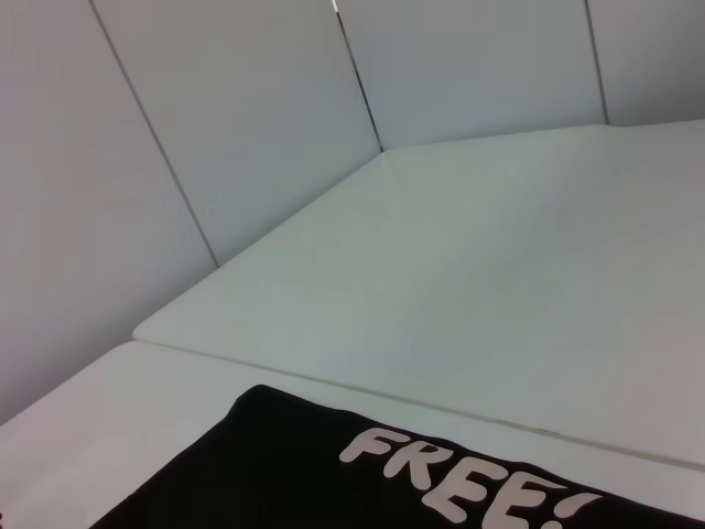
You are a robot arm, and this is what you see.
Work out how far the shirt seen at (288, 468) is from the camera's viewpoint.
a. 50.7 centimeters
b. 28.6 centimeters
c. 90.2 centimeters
a.
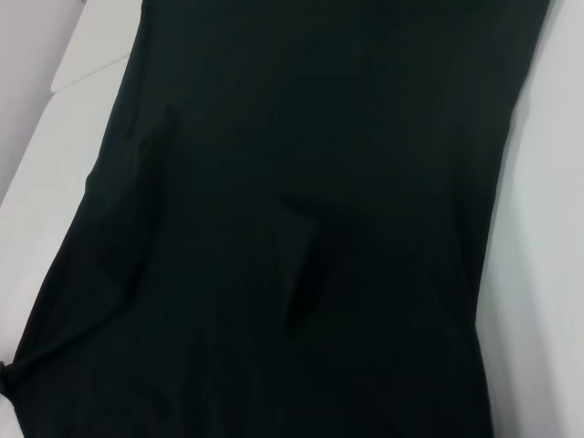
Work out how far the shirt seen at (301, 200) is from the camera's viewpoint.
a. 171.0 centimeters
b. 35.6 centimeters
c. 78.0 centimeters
b.
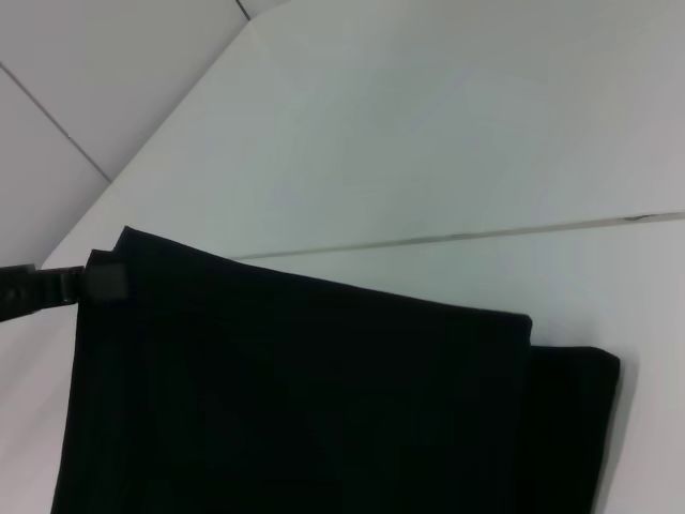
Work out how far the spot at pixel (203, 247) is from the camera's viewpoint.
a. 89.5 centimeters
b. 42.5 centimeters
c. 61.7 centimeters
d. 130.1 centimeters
c.
